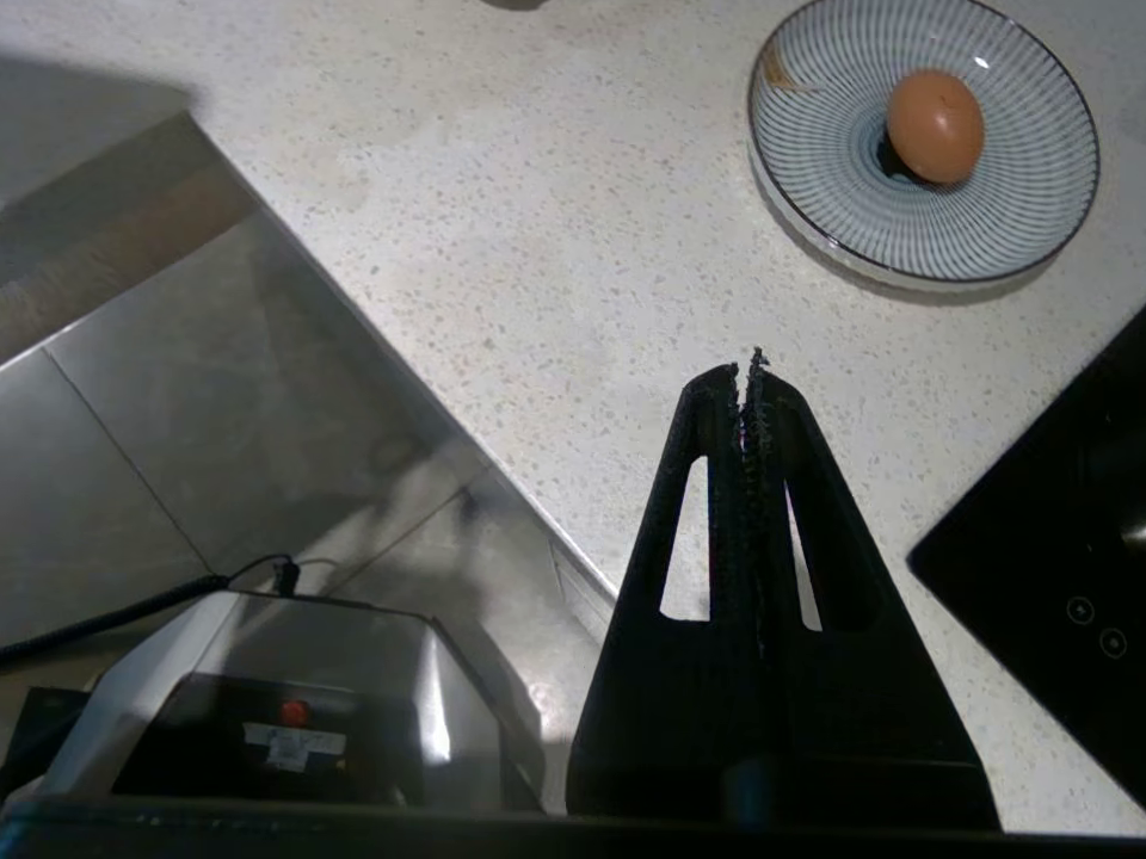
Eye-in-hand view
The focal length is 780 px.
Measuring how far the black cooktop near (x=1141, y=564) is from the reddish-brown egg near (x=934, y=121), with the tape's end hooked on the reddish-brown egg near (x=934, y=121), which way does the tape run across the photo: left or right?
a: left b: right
b: right
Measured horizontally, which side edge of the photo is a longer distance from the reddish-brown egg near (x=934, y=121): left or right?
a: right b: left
b: left
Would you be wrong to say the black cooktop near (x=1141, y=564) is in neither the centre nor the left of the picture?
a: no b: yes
a: no
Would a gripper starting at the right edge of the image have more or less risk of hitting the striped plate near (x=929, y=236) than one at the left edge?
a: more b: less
a: more
